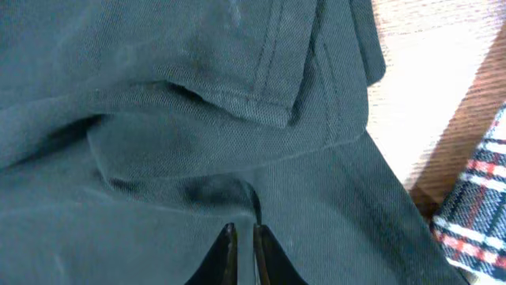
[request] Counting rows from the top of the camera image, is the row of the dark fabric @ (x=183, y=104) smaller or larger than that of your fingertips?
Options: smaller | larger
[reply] smaller
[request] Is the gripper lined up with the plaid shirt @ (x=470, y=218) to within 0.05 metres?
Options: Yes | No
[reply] No
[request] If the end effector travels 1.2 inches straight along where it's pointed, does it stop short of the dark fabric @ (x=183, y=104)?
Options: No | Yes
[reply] Yes
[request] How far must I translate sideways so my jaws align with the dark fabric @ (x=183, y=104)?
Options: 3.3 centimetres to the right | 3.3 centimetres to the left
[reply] 3.3 centimetres to the left
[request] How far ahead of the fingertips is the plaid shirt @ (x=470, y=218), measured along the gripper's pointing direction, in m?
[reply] 0.013 metres
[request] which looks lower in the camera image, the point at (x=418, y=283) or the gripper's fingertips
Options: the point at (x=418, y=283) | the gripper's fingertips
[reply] the point at (x=418, y=283)
